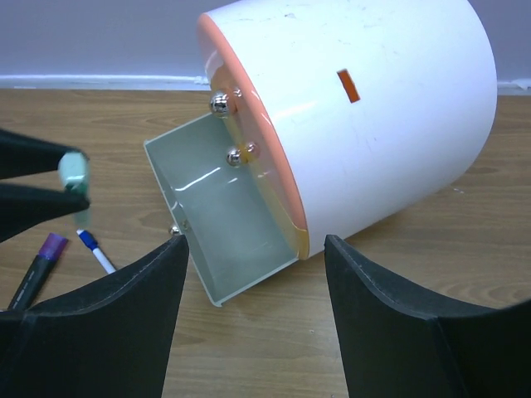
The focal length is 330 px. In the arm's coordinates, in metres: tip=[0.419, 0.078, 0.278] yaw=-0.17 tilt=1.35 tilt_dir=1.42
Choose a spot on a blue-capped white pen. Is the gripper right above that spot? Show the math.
Blue-capped white pen: pixel (85, 236)
Going straight down, the gripper lands at: (287, 319)
Offset right in the image ≈ -0.268 m
Offset up in the image ≈ 0.109 m
Image right, in the arm's axes = (cos(yaw), sin(yaw)) = (cos(-0.17), sin(-0.17)) = (0.986, -0.169)
Image up, in the arm's axes = (-sin(yaw), cos(yaw)) = (0.169, 0.986)
Move = offset right * image right + offset up * image up = -0.268 * (0.986, -0.169) + 0.109 * (0.169, 0.986) = (-0.246, 0.153) m
New position = tip + move = (0.419, 0.078) + (-0.246, 0.153) = (0.173, 0.231) m
Distance to move = sqrt((-0.246)^2 + 0.153^2) = 0.290 m
Lined up (within 0.02 m)? 0.290 >= 0.02, so no
